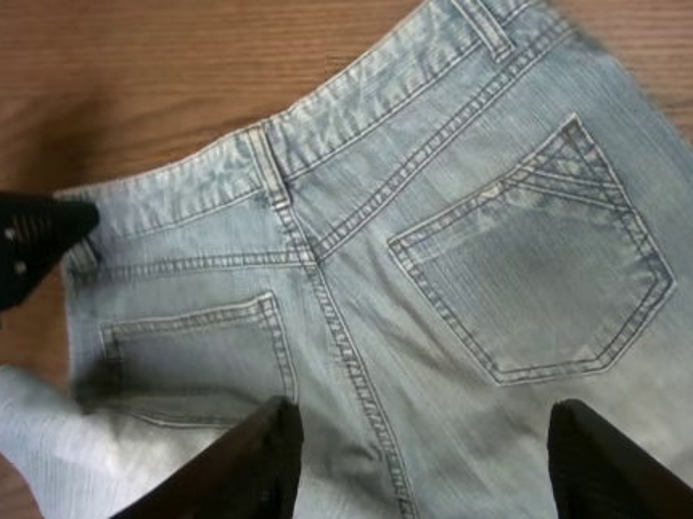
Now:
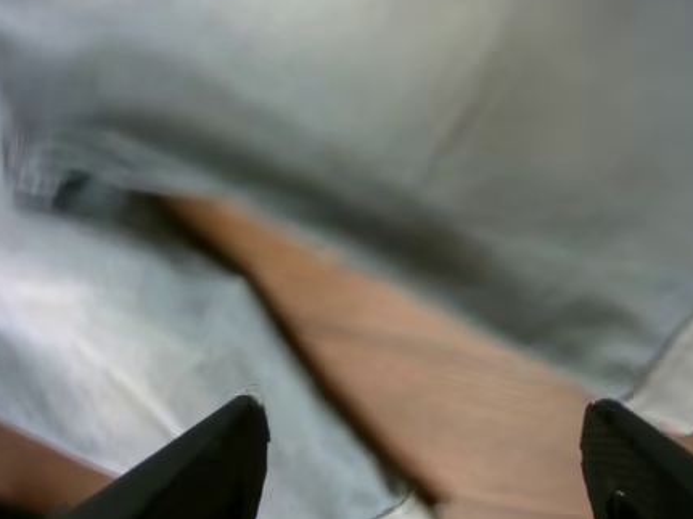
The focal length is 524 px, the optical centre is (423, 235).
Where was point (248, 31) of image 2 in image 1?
[240, 177]
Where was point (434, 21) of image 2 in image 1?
[350, 164]
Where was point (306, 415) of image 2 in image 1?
hidden
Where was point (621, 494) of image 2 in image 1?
on the gripper
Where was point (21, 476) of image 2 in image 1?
out of view
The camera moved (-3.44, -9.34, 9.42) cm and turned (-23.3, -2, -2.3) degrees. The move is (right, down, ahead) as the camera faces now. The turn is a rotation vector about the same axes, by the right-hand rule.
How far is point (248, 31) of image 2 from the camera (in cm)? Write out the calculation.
Same point in image 1: (240, 177)
Lens distortion: small
Corrected for the turn = (240, 177) rotated by (23.3, 2, 2.3) degrees = (243, -69)
Disparity in y = -69 - 31 = -100 px
Pixels from centre = -69 - 235 = -304 px
Depth = (focal length × move down - pixels from centre × move ahead) / disparity = (524 × (-9.34) - (-304) × 9.42) / (-100) = (-4894.16 - (-2863.68)) / (-100) = -2030.48 / (-100) = 20.3 cm
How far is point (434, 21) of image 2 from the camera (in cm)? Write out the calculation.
Same point in image 1: (350, 164)
Lens distortion: small
Corrected for the turn = (350, 164) rotated by (23.3, 2, 2.3) degrees = (367, -82)
Disparity in y = -82 - 21 = -103 px
Pixels from centre = -82 - 235 = -317 px
Depth = (focal length × move down - pixels from centre × move ahead) / disparity = (524 × (-9.34) - (-317) × 9.42) / (-103) = (-4894.16 - (-2986.14)) / (-103) = -1908.02 / (-103) = 18.5 cm
